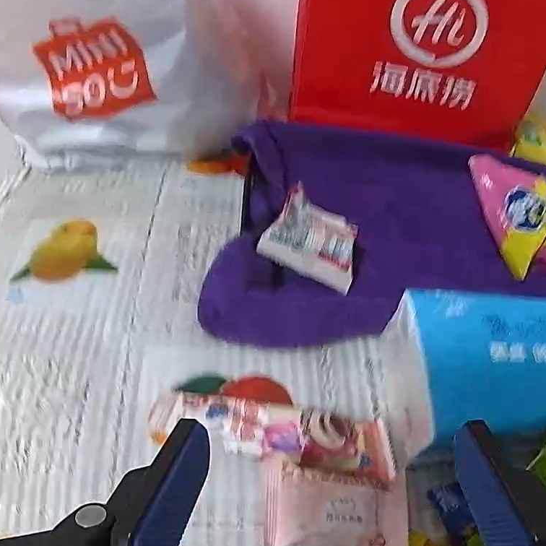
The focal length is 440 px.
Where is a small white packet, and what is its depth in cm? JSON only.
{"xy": [311, 241], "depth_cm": 28.8}
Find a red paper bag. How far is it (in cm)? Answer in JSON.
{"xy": [434, 14], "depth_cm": 29.8}
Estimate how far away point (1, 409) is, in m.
0.21
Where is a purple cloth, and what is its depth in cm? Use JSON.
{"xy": [412, 216], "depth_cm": 36.5}
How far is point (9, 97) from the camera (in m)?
0.27
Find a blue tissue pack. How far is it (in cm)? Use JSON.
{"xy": [521, 367], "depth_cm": 21.4}
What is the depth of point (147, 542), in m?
0.07
